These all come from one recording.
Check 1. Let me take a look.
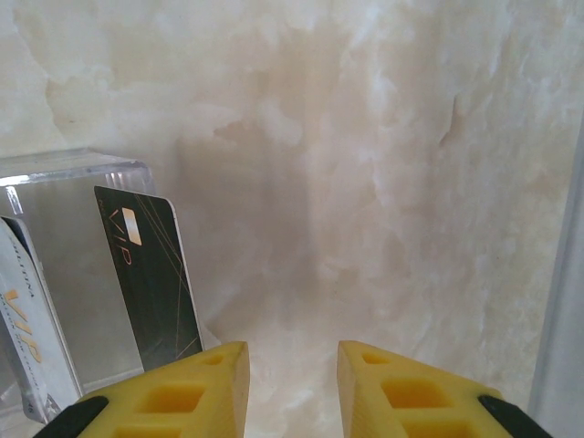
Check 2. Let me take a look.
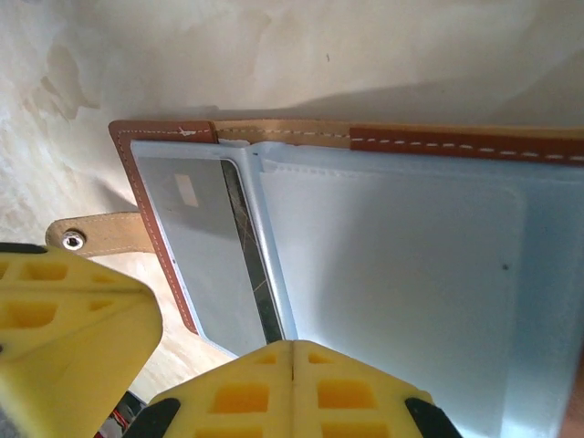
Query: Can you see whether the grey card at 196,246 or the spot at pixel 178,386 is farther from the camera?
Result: The grey card at 196,246
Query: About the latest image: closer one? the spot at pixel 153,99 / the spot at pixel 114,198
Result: The spot at pixel 153,99
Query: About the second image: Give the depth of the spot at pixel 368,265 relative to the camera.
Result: 85 mm
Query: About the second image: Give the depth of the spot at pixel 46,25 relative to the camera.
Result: 137 mm
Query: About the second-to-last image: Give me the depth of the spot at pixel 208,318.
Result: 180 mm
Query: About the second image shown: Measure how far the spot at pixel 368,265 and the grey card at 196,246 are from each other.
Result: 69 mm
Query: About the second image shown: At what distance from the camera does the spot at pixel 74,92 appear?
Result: 148 mm
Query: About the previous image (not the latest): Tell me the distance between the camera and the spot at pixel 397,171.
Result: 200 mm
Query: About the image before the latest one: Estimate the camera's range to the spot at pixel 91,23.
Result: 133 mm
